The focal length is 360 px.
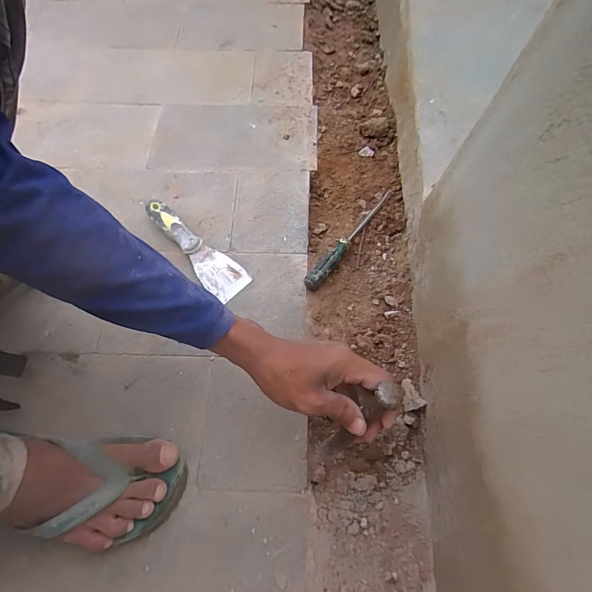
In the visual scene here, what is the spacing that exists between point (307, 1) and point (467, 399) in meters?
0.864

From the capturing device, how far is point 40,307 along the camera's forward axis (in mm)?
479

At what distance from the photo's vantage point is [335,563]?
14.94 inches

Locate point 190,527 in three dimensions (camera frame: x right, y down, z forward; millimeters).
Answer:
(-113, 246, 382)

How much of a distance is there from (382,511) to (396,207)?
1.353 ft

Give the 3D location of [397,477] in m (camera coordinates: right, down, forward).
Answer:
(0.119, 0.214, 0.423)

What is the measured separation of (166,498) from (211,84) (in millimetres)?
662

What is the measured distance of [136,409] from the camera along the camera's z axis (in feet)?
1.430

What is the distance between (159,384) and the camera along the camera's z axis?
0.447 meters

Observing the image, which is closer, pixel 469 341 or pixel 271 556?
pixel 469 341

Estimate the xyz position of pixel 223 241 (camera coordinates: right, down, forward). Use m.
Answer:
(-0.106, -0.080, 0.527)

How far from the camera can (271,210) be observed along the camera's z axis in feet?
1.789

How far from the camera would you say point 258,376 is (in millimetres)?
310

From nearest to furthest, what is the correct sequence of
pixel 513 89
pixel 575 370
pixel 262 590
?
pixel 575 370
pixel 513 89
pixel 262 590

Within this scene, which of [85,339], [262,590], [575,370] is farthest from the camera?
[85,339]

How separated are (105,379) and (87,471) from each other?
4.79 inches

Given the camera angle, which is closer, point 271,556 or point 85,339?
point 271,556

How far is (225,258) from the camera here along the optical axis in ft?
1.663

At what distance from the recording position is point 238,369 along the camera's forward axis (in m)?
0.450

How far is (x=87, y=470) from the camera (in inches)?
14.03

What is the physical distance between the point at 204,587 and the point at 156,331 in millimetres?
271

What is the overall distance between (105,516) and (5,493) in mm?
91
